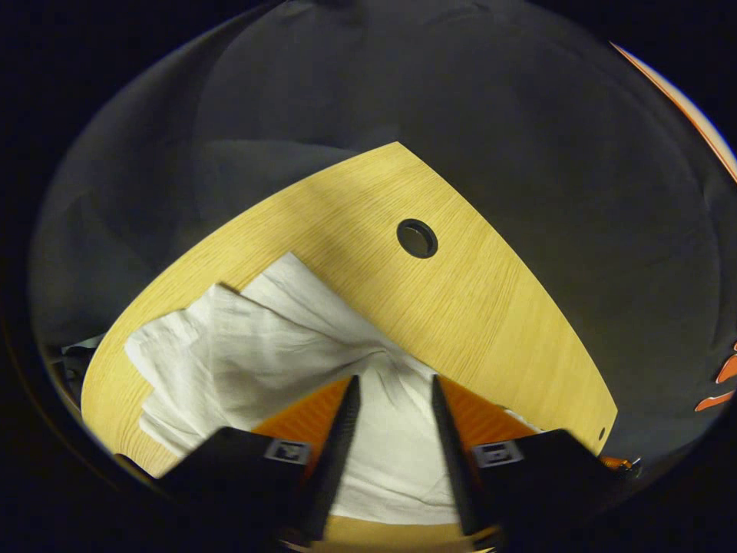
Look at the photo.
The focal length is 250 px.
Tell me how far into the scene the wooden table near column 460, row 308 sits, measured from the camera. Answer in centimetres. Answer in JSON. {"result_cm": 27.5}
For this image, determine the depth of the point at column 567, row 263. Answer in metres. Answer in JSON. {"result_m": 0.284}
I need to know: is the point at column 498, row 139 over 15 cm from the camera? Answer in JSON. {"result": true}
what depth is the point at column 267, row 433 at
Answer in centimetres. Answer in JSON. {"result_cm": 7.4}
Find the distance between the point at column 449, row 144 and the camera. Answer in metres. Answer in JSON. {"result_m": 0.277}
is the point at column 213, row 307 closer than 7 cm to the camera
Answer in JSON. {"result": false}
